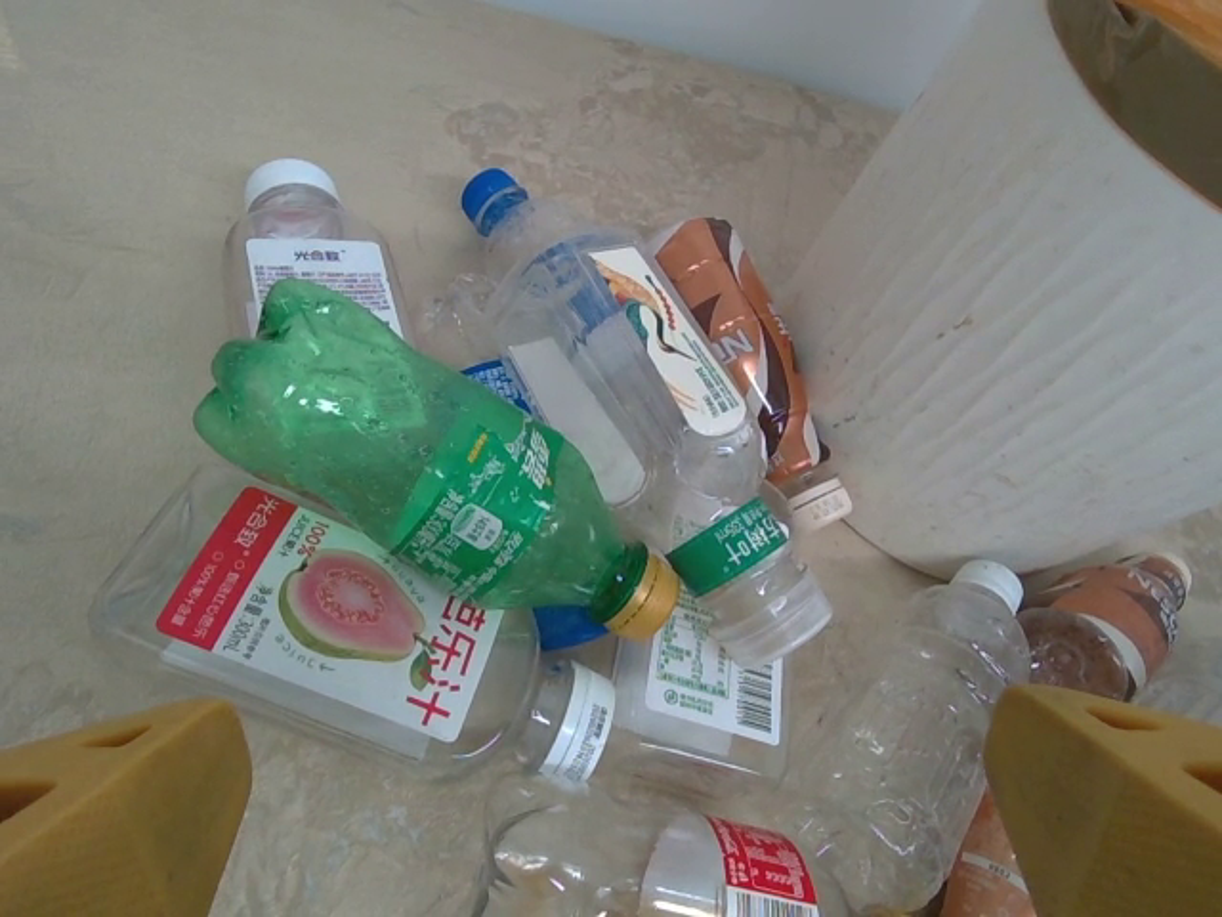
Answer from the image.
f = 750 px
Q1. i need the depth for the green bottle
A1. 21.2 centimeters

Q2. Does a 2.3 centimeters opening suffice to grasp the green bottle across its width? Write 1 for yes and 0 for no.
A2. 0

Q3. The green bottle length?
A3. 13.5 centimeters

